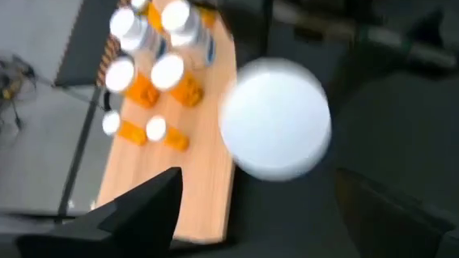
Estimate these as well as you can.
Is the gripper going to be short of the white cap seen at (120, 74) even after moving 5 inches in the direction it points? (yes/no)
Answer:
Yes.
how much do we shift the wrist sideways to center the fingers on the white cap seen at (120, 74)
I need it in inches. A rough figure will do. Don't use digits.
Answer:
Six inches to the left.
